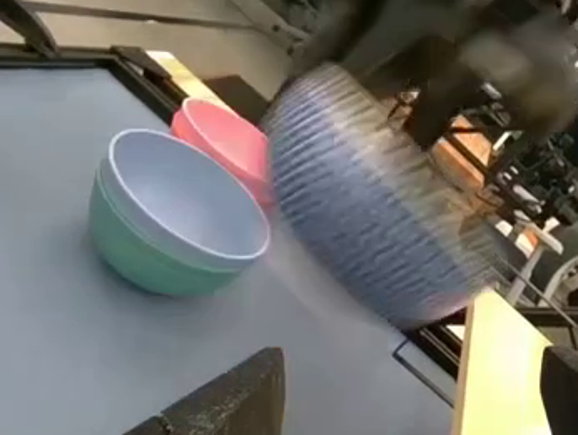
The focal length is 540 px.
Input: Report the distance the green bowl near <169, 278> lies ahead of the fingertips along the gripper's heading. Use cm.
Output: Around 31.4 cm forward.
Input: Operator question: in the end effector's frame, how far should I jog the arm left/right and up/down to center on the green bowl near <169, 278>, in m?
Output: You'd move 0.170 m left and 0.094 m down.
